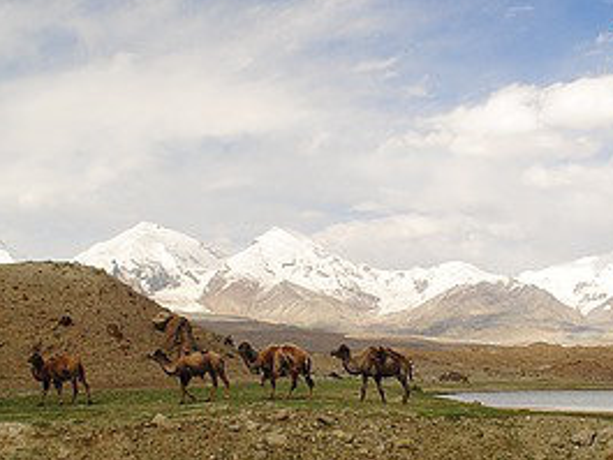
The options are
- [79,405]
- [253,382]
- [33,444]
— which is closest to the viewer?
[33,444]

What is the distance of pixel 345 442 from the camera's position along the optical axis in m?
35.7

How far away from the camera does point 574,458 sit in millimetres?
35260

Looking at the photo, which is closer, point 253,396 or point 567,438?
point 567,438

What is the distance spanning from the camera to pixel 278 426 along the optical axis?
3683cm

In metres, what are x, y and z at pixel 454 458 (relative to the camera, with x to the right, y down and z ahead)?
(6.02, 9.32, 35.22)

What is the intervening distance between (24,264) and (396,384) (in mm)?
33845

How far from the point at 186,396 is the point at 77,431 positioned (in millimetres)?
10221

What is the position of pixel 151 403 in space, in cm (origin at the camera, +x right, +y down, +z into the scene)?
(-745, 860, 4471)

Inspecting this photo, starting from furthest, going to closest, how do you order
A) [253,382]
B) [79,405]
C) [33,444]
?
1. [253,382]
2. [79,405]
3. [33,444]

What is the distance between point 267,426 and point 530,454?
1105 cm

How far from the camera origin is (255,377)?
71.1 meters

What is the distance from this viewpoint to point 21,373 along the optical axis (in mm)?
61570

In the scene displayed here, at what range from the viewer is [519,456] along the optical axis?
118 feet

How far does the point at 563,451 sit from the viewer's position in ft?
118

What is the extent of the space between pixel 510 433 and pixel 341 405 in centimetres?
836

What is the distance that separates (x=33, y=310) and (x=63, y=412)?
3197 cm

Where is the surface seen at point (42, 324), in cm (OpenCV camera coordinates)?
(-1921, 715, 6867)

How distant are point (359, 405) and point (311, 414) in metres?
4.79

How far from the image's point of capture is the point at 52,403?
4644 cm

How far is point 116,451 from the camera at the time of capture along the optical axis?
34.6 meters

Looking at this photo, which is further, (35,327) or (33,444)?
(35,327)
